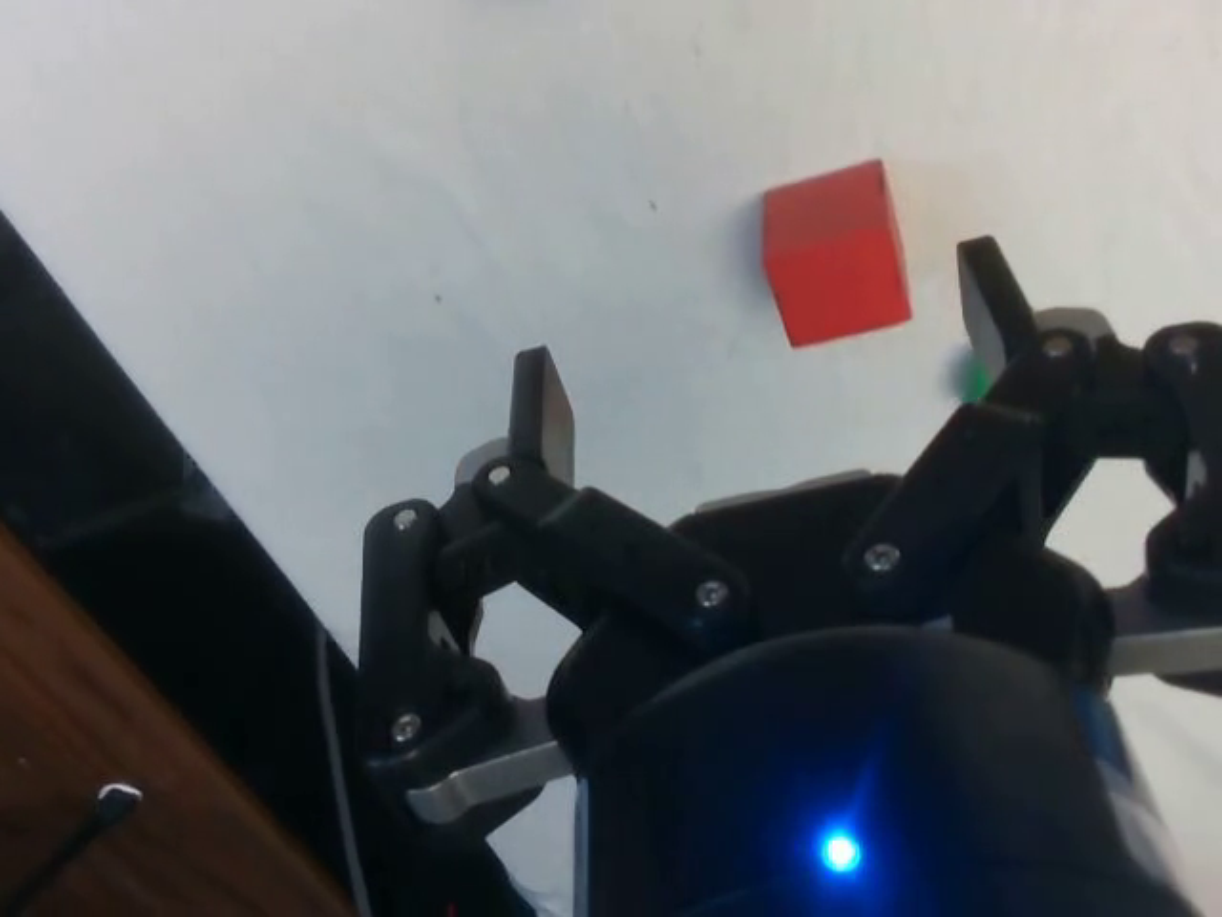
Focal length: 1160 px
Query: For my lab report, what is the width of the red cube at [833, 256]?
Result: 5.0 centimeters.
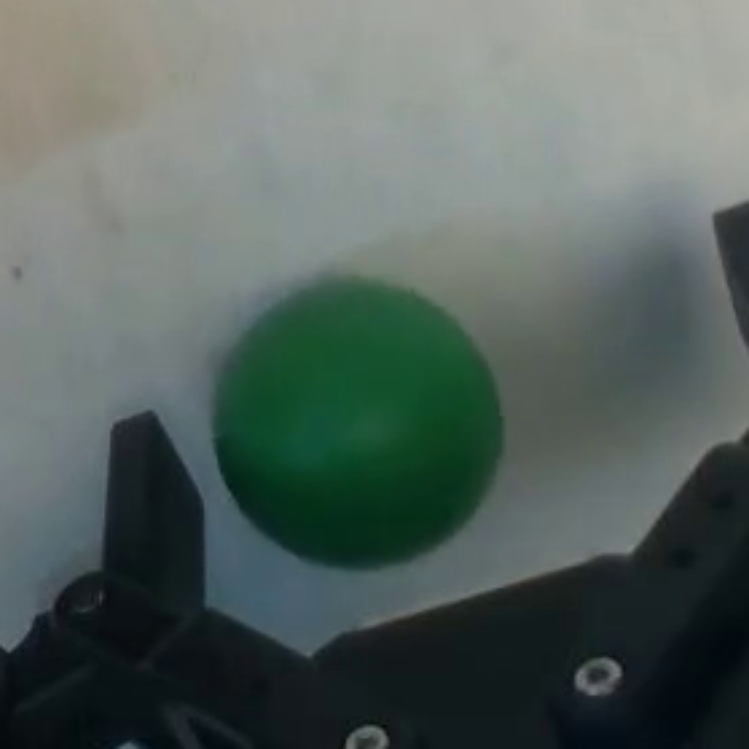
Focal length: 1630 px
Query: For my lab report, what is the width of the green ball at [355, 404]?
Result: 4.1 centimeters.
